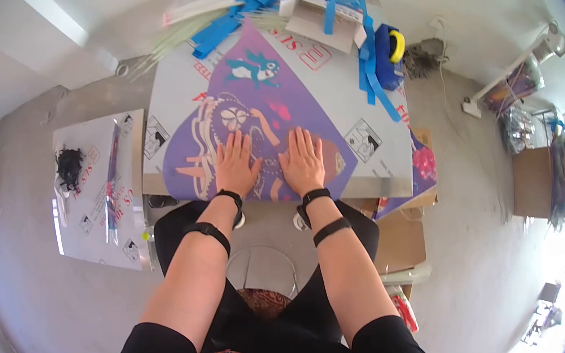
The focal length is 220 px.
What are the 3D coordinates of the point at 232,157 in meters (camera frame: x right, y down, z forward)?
(-0.122, -0.047, 0.533)

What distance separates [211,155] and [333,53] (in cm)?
47.4

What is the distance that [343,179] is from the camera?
22.75 inches

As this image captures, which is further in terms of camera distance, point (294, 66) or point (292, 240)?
point (292, 240)

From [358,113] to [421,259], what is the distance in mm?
896

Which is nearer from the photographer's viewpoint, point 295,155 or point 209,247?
point 209,247

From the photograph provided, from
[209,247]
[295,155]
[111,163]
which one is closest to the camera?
[209,247]

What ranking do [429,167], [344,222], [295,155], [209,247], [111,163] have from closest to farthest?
[209,247], [344,222], [295,155], [111,163], [429,167]

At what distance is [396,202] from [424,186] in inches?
7.91

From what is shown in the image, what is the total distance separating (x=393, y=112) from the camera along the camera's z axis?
596mm

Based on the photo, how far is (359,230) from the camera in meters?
0.521

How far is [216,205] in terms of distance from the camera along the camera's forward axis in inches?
16.98

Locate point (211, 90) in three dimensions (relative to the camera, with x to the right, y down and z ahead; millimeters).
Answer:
(-195, -240, 564)

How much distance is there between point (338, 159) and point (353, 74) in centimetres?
27.0

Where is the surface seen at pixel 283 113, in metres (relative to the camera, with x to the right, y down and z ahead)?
(0.004, -0.165, 0.568)

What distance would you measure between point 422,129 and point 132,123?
1.415 meters

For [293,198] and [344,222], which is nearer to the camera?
[344,222]

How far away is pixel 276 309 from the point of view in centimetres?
56.4

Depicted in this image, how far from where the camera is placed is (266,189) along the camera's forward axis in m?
0.556

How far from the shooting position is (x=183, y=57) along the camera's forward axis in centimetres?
93.5

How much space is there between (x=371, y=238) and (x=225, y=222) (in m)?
0.365

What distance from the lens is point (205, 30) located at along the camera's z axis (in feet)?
1.834

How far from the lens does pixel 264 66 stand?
573 mm
